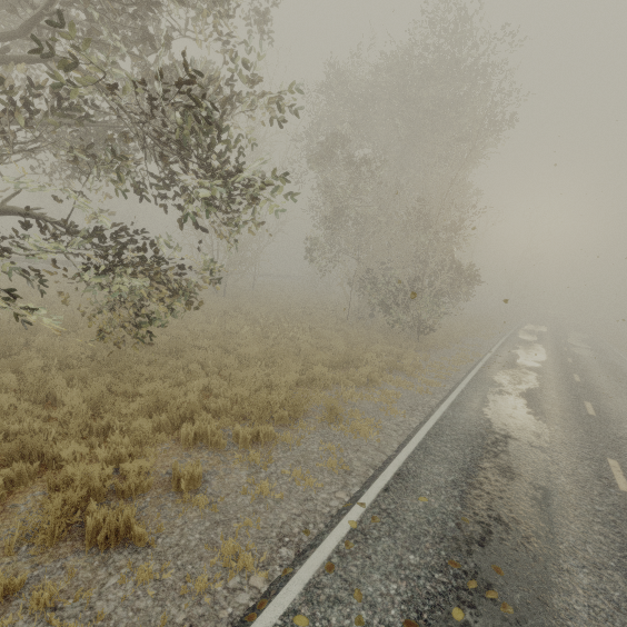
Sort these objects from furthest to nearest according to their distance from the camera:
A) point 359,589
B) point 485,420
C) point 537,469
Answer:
point 485,420 > point 537,469 > point 359,589

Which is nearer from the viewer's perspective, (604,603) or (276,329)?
(604,603)

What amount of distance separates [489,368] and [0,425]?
621 inches

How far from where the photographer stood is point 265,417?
760cm

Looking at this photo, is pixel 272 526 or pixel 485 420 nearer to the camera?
pixel 272 526

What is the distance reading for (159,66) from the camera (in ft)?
12.7

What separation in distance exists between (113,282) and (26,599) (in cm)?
522

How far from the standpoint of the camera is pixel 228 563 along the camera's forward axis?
420 cm

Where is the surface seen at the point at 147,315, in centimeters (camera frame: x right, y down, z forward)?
(-397, 4, 846)

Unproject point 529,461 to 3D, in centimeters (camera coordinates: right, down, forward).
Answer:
(438, 301, 729)

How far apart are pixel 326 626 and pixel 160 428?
184 inches

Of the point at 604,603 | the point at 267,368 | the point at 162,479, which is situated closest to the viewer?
the point at 604,603

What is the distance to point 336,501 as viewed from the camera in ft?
18.1

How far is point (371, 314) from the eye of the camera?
23.5 m

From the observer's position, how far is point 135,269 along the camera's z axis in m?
8.27

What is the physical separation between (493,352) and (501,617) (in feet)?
56.5

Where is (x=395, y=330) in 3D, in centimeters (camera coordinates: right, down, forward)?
(484, 101, 2117)

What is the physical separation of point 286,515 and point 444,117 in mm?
19310

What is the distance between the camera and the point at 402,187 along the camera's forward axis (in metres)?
19.5

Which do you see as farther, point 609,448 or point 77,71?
point 609,448

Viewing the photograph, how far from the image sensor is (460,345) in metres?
21.0

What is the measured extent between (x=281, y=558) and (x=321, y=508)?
44.3 inches

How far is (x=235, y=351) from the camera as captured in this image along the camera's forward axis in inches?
484
